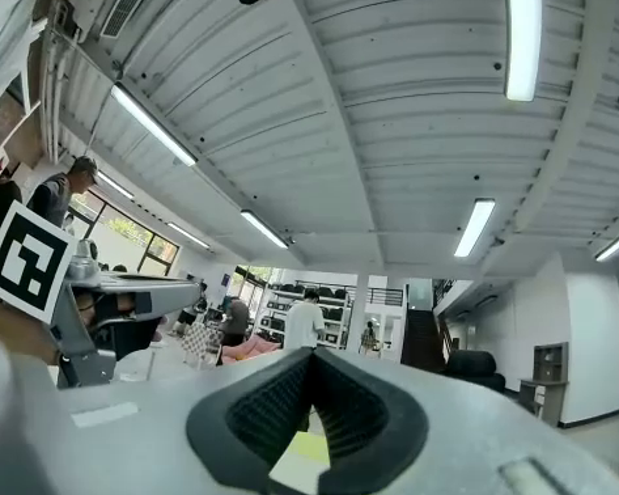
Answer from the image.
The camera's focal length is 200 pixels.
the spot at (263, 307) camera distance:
417 cm.
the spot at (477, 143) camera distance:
132 cm.
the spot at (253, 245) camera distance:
486 cm.
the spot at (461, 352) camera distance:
104 cm.
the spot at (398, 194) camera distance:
221 cm.
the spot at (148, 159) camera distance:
253 cm.
